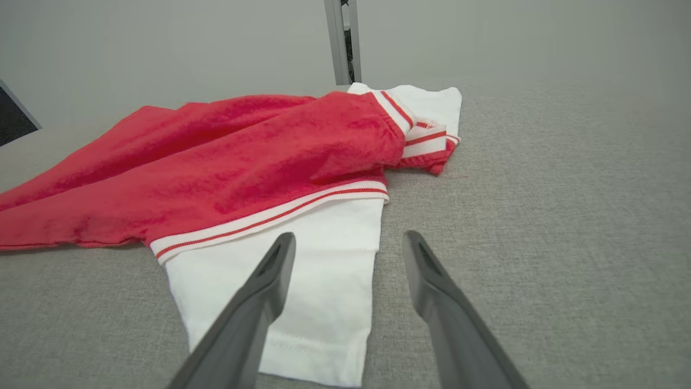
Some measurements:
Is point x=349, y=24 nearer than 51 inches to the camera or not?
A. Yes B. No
A.
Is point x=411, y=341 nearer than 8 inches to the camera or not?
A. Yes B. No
A.
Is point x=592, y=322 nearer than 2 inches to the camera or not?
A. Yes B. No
B.
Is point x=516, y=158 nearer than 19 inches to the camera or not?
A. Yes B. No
A.
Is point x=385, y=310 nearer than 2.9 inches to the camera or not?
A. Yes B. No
B.
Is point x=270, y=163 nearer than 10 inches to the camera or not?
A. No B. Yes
B.
